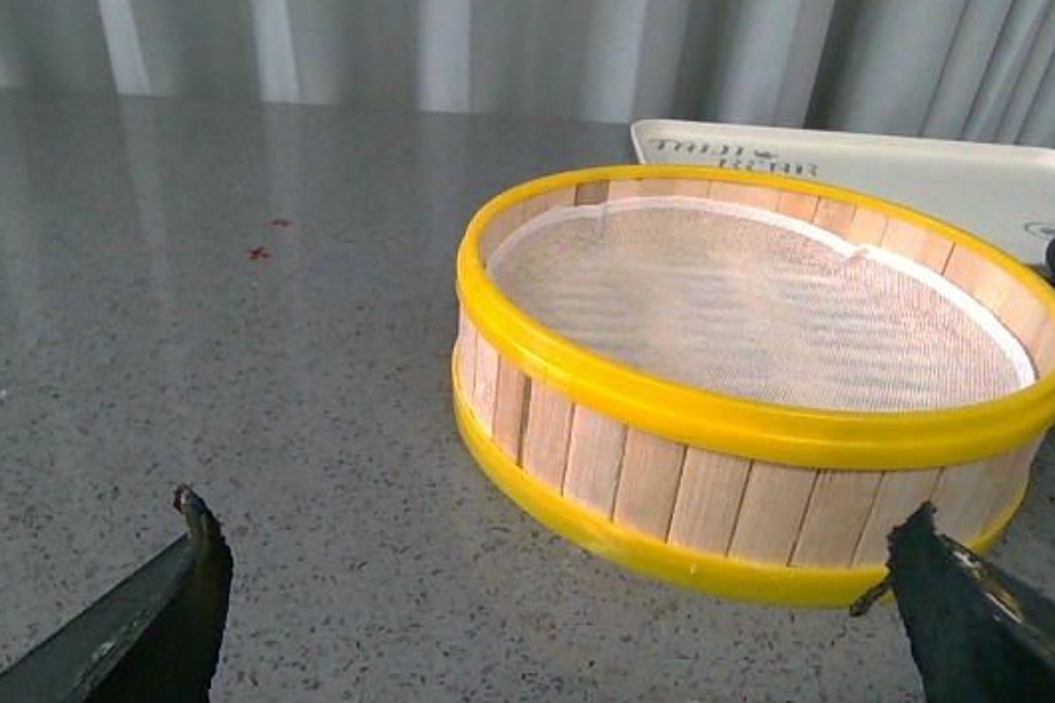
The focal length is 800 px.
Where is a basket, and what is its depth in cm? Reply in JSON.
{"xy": [707, 488], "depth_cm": 22.2}
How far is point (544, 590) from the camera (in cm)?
23.9
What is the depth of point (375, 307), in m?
0.391
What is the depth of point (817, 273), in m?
0.374
